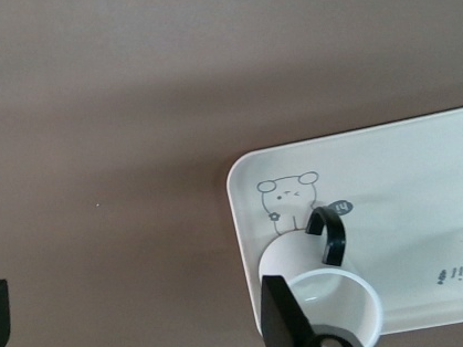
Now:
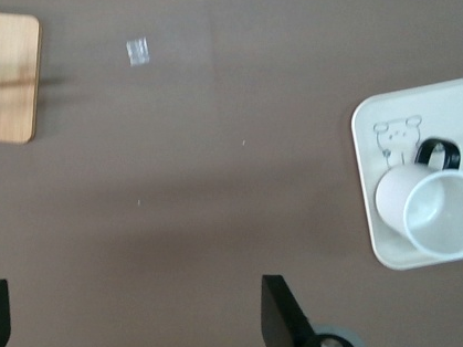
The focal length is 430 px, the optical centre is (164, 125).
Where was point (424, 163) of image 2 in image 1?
[316, 235]
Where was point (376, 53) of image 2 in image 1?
[261, 94]
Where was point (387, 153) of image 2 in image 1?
[274, 216]
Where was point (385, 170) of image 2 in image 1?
[272, 237]
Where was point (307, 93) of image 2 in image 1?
[174, 145]
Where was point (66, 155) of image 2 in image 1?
out of view
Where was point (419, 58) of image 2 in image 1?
[317, 98]
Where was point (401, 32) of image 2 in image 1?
[294, 66]
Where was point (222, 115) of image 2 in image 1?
[70, 173]
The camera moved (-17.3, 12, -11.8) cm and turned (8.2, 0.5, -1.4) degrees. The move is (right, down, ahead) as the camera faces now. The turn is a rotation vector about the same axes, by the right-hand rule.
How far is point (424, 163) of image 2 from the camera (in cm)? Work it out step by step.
In image 1: (316, 235)
Lens distortion: small
Without the rotation = (316, 235) rotated by (-8.2, -0.5, 1.4) degrees = (316, 307)
Parallax in y = 307 − 163 = 144 px
Pixels from centre = 307 − 125 = 182 px
Depth = (focal length × move down − pixels from centre × move ahead) / parallax = (430 × 12 − 182 × (-11.8)) / 144 = (5160 − (-2147.6)) / 144 = 7307.6 / 144 = 50.7 cm
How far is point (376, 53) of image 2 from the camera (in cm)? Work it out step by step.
In image 1: (261, 94)
Lens distortion: small
Without the rotation = (261, 94) rotated by (-8.2, -0.5, 1.4) degrees = (257, 158)
Parallax in x = 257 − 376 = -119 px
Pixels from centre = 257 − 164 = 93 px
Depth = (focal length × move right − pixels from centre × move ahead) / parallax = (430 × (-17.3) − 93 × (-11.8)) / (-119) = (-7439 − (-1097.4)) / (-119) = -6341.6 / (-119) = 53.3 cm
